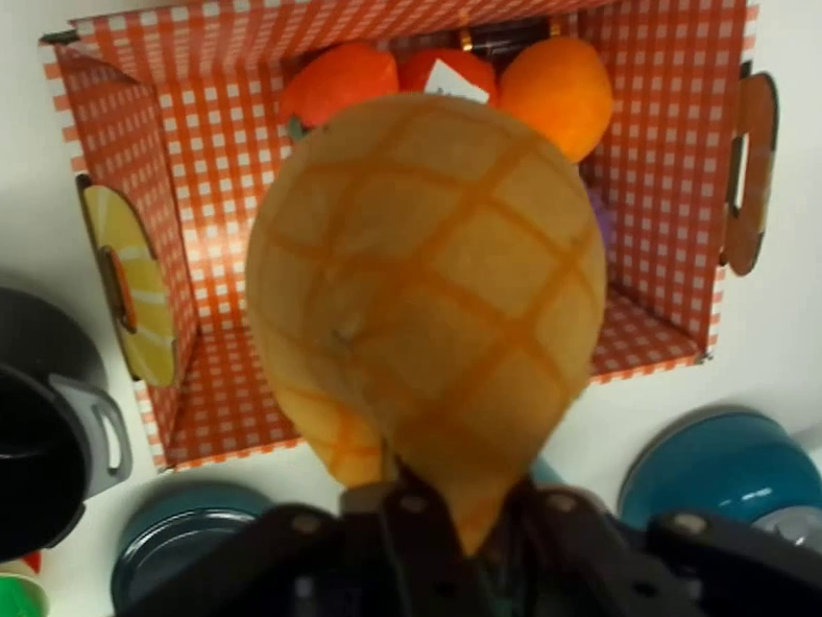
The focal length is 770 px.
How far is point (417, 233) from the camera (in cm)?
13.5
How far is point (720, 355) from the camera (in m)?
0.480
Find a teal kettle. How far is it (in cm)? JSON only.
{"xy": [724, 470], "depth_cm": 46.6}
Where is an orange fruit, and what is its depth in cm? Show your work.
Pixel: (558, 97)
Edge pixels: (518, 56), (608, 125)
Span in the image = sqrt((608 - 518)^2 + (125 - 56)^2) = 113 px
True span: about 5.1 cm
Distance from the camera = focal length * true span / span in the image = 770 * 5.1 / 113 = 34.8 cm
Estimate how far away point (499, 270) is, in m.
0.135
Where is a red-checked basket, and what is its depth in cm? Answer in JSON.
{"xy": [234, 131], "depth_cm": 36.8}
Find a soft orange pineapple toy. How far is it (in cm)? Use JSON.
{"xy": [427, 267], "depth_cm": 13.4}
